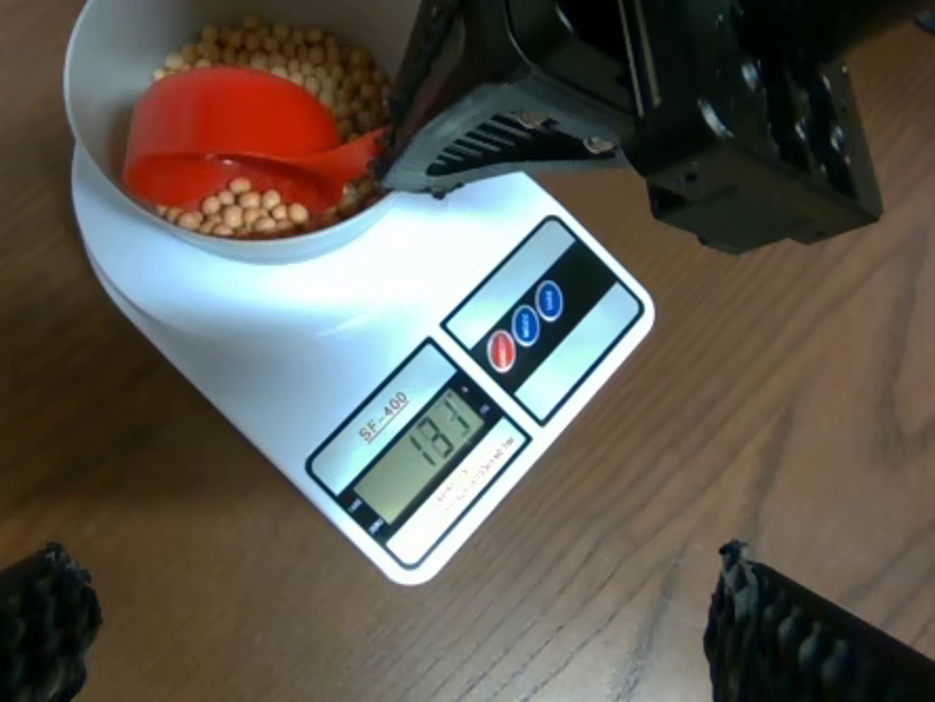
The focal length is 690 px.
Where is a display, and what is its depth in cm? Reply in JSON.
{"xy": [441, 433], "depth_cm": 25.5}
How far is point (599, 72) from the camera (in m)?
0.115
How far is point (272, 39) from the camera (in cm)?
25.2
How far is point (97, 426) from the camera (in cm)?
26.2
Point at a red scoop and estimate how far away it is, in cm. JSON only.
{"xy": [230, 123], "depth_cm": 18.0}
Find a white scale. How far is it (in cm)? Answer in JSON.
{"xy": [405, 357], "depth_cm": 25.7}
